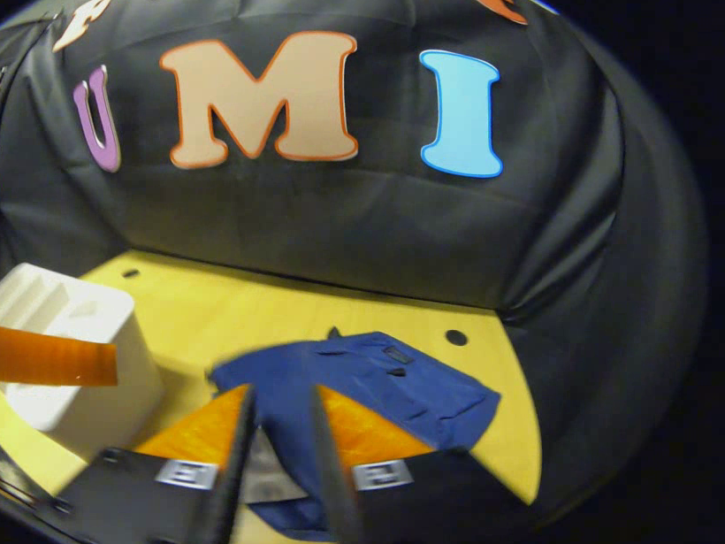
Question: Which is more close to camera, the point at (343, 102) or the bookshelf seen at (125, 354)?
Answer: The bookshelf seen at (125, 354) is in front.

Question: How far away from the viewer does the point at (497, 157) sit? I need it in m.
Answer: Looks like 0.445 metres.

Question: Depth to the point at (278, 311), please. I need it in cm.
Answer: Close to 55.1 centimetres.

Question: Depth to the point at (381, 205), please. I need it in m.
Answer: 0.535 metres from the camera.

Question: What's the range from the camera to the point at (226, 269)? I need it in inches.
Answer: Depth: 26.7 inches.

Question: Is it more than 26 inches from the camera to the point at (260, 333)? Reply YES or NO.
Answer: NO

